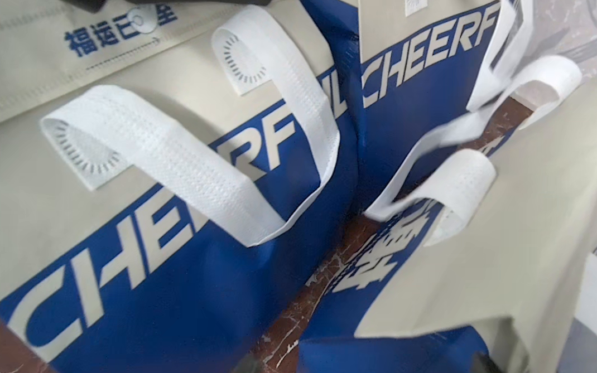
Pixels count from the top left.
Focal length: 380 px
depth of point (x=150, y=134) 16.4 cm
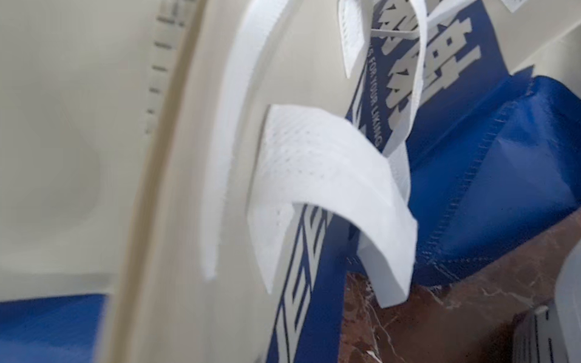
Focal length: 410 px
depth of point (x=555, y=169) 25.9 cm
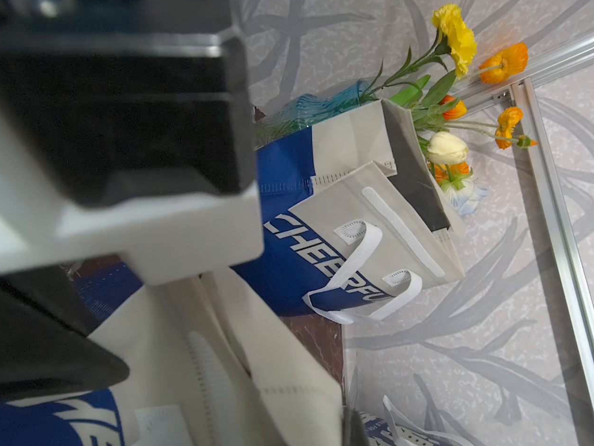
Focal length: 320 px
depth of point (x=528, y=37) 47.8 cm
